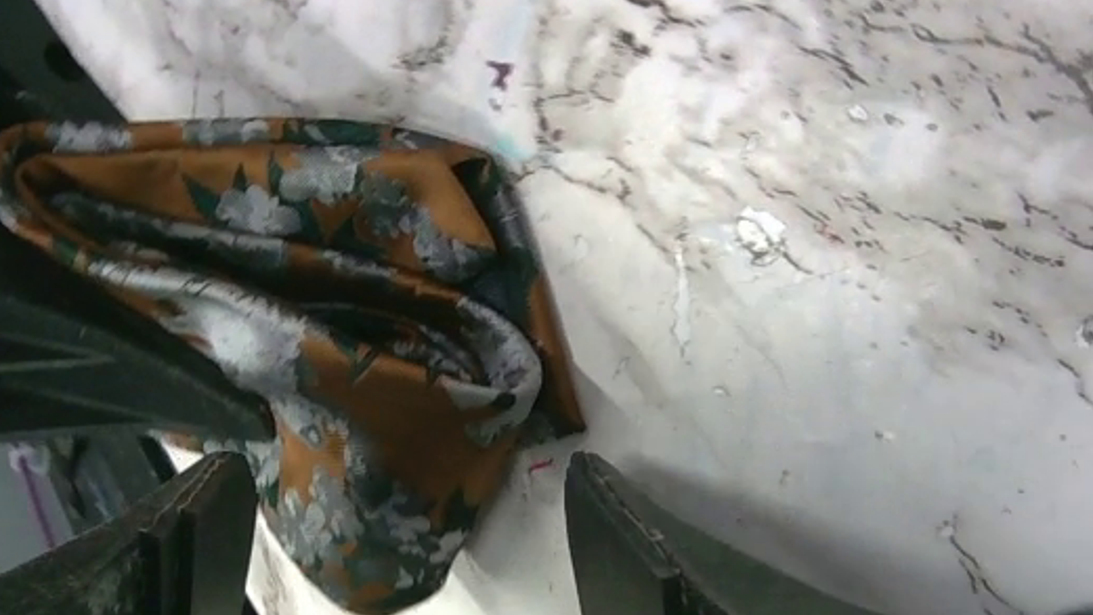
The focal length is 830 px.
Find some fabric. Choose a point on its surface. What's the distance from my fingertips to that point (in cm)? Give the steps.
Where the fingertips would meet: at (404, 472), depth ≈ 14.9 cm
Fabric: at (349, 265), depth ≈ 16.4 cm
Ahead = object depth - fingertip depth = 16.4 - 14.9 = 1.5 cm
Right of the fingertips ≈ -1.2 cm
Down from the fingertips ≈ -3.9 cm
Straight-line distance = sqrt(ahead^2 + right^2 + down^2) = sqrt(1.5^2 + (-1.2)^2 + (-3.9)^2) = 4.3 cm
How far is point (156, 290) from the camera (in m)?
0.147
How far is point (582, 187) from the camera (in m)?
0.148
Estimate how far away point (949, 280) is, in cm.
10.5
